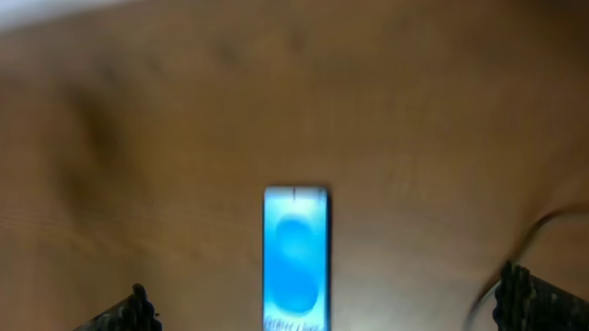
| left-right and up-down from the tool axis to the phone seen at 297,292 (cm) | left: 1.9; down: 18.1 |
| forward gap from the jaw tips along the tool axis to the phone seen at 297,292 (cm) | 21.0 |
